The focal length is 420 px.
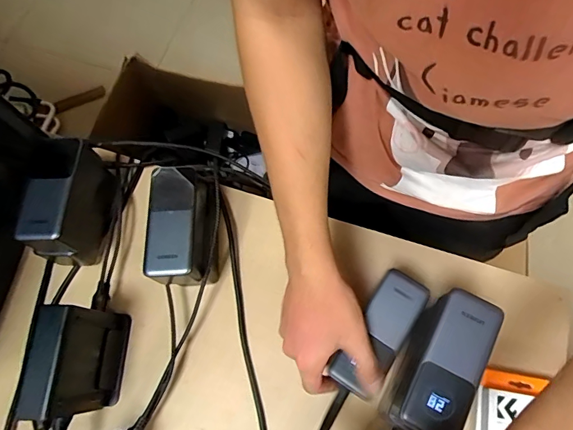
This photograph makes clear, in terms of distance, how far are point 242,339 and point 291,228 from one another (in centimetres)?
21.0

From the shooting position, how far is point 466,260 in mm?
528

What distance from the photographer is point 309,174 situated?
36.3cm

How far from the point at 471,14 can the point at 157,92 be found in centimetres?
122.6

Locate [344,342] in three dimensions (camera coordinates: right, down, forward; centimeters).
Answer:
(5.4, 11.7, 38.2)

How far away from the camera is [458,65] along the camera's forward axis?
254 mm

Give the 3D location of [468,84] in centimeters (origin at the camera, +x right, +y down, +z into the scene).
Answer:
(11.9, -8.5, 26.2)

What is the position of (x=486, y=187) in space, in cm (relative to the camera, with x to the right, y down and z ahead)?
(21.1, -2.9, 42.2)

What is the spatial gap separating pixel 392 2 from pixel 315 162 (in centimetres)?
15.4

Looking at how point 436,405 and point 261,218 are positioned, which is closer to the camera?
point 436,405

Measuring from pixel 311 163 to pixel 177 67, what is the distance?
5.266ft

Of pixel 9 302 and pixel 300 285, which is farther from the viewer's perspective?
pixel 9 302

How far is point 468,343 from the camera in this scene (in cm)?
36.1

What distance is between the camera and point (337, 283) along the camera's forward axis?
1.236 feet

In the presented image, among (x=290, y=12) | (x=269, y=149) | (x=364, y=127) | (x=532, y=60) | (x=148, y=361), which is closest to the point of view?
(x=532, y=60)

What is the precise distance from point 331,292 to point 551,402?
19.0cm

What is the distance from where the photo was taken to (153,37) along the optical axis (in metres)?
1.850

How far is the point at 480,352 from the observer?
357 mm

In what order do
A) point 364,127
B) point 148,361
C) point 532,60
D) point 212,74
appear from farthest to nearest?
1. point 212,74
2. point 148,361
3. point 364,127
4. point 532,60

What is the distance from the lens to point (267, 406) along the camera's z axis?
489 millimetres

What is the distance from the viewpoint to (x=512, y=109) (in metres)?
0.274

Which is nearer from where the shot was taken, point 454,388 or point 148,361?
point 454,388

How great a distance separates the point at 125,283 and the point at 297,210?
0.312 meters
